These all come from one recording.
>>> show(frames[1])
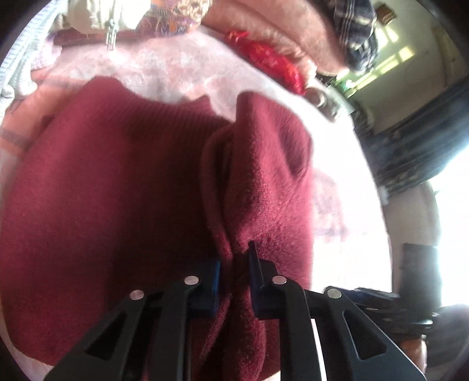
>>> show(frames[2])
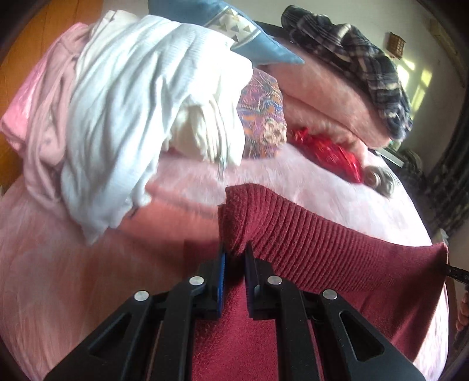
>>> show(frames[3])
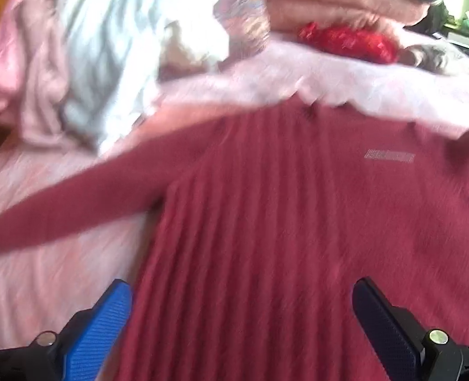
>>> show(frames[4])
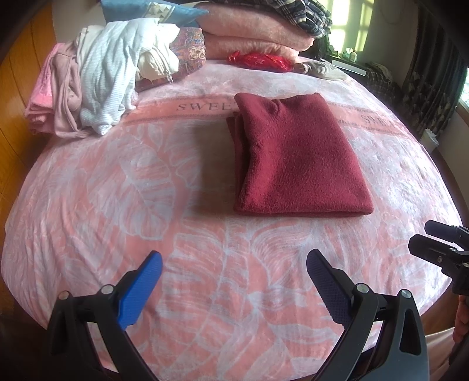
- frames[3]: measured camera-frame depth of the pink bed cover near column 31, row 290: 30.0 centimetres
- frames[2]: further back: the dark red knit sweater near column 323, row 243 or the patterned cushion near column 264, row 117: The patterned cushion
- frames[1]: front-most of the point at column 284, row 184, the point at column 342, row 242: The point at column 284, row 184
